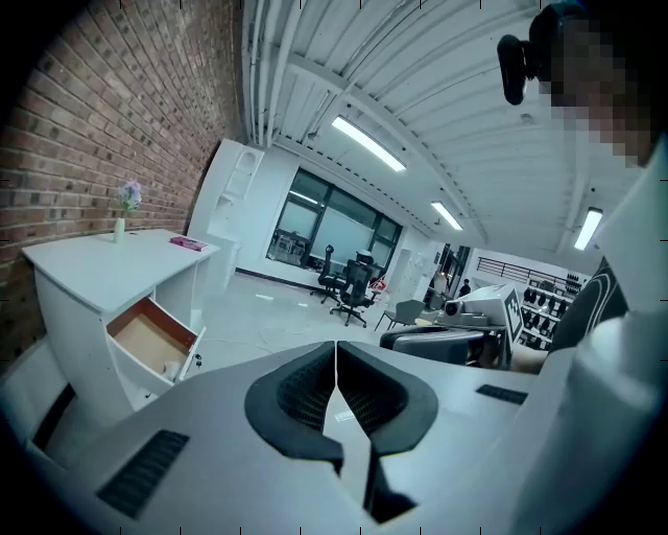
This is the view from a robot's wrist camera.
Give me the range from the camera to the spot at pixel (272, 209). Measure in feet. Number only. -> 11
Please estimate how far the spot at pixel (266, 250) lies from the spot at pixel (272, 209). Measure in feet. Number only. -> 3
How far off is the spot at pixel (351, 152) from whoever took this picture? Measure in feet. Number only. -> 9
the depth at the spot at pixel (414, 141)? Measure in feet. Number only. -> 6
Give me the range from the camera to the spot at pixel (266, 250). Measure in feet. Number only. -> 11
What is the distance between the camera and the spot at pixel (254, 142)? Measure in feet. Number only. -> 8
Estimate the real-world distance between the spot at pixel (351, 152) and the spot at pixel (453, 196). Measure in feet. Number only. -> 7
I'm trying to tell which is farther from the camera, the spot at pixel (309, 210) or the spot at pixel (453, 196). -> spot at pixel (309, 210)
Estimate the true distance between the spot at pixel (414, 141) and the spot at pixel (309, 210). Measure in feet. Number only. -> 9
